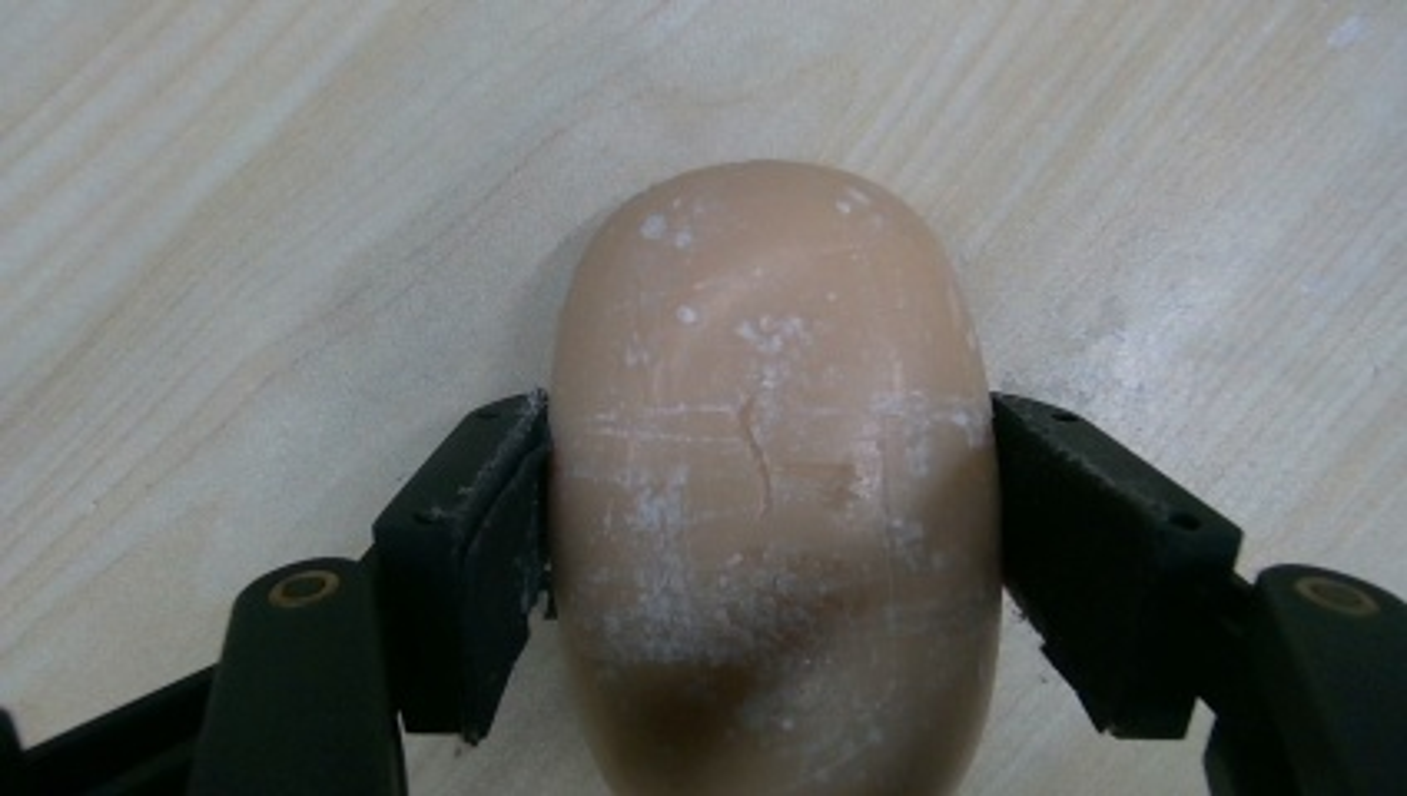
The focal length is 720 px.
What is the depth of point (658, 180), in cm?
11.1
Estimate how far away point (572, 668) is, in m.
0.083
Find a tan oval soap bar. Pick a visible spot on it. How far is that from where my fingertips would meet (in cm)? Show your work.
Where the fingertips would meet: pixel (769, 439), depth ≈ 11.2 cm
Tan oval soap bar: pixel (774, 469), depth ≈ 7.8 cm
Ahead = object depth - fingertip depth = 7.8 - 11.2 = -3.4 cm
Right of the fingertips ≈ -0.3 cm
Down from the fingertips ≈ 0.1 cm
Straight-line distance = √(ahead² + right² + down²) = √((-3.4)² + (-0.3)² + 0.1²) = 3.4 cm
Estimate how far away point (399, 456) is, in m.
0.109
